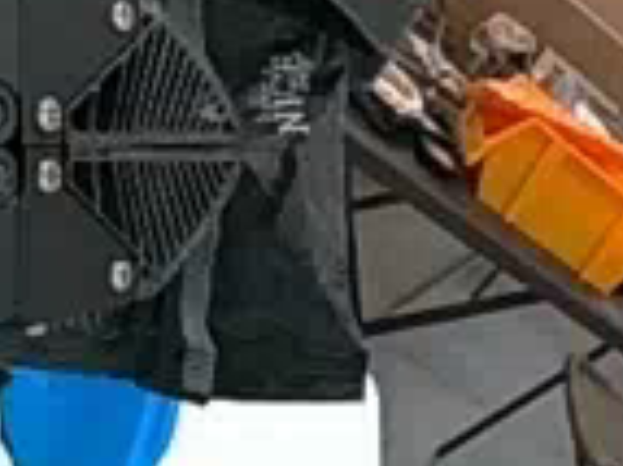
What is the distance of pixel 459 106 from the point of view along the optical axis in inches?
63.22

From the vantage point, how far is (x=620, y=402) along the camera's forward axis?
1.98m

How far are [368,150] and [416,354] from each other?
4.808 feet

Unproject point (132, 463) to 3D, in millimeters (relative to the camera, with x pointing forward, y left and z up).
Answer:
(456, 75, -100)

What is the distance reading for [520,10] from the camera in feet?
11.41

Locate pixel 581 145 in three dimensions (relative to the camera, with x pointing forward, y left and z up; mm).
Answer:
(1391, -407, 130)

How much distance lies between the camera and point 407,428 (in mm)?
2358

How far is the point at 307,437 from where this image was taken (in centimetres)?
68.2

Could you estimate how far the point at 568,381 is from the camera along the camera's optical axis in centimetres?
194.1

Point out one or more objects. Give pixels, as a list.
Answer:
- black packet (289,276)

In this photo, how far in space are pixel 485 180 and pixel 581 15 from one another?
2341 millimetres

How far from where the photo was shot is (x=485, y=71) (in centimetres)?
298.2

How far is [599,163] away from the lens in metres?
1.42
